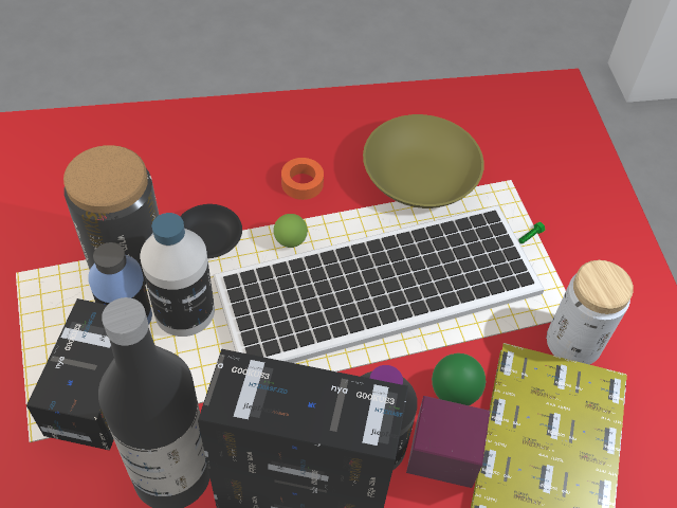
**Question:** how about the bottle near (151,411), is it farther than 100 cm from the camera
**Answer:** no

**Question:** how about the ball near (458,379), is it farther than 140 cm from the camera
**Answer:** no

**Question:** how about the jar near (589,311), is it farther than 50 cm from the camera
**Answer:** yes

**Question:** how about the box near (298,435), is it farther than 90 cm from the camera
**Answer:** no

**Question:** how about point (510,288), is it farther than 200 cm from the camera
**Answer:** no

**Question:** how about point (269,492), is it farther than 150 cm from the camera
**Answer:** no

